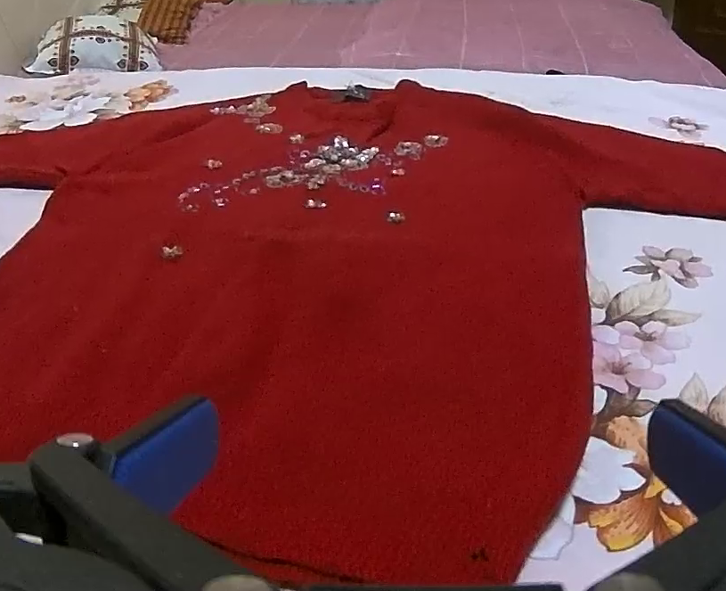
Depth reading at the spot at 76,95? around 75.8 centimeters
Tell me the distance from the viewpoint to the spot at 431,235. around 44.4 centimeters
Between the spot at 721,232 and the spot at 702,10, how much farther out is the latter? around 245.3 centimeters
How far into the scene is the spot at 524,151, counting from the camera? around 54.0 centimeters
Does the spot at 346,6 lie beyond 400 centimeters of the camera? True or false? false
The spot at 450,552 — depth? around 24.7 centimeters
